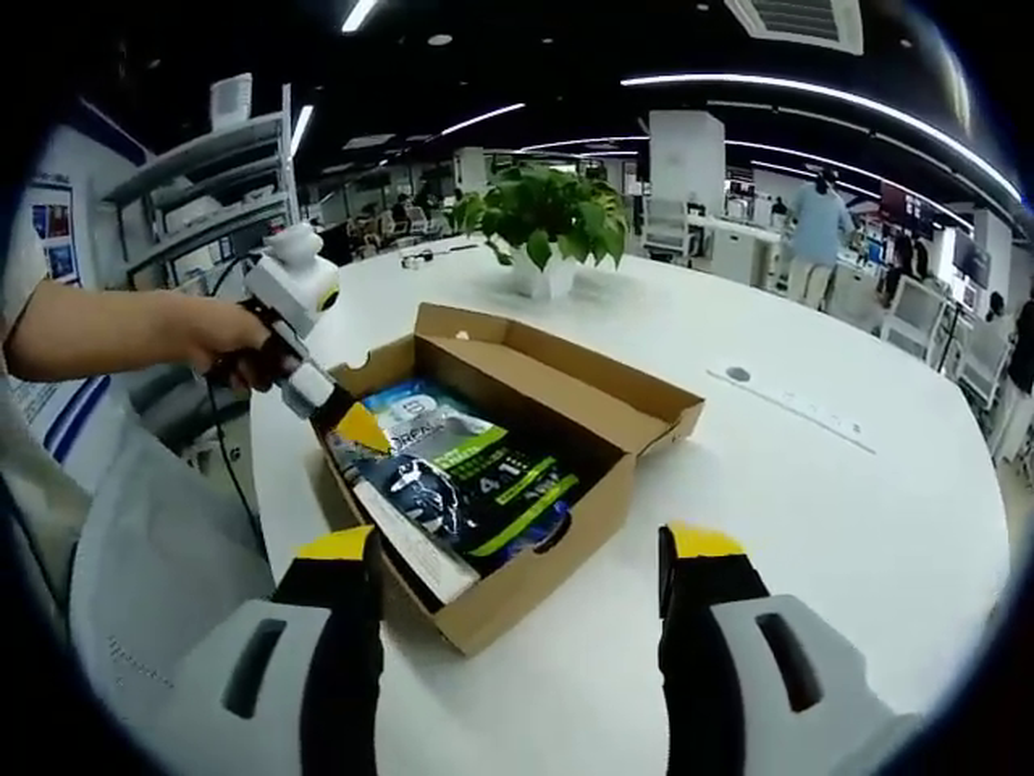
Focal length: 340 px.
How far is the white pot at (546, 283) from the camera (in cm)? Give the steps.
Real span: about 13.7 cm
Edge pixels: (512, 272), (574, 272)
Apparent span = 574 - 512 = 62 px
Depth = focal length * real span / apparent span = 340 * 13.7 / 62 = 75.1 cm
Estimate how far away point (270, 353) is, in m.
0.200
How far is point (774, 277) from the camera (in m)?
2.207
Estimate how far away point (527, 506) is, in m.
0.207
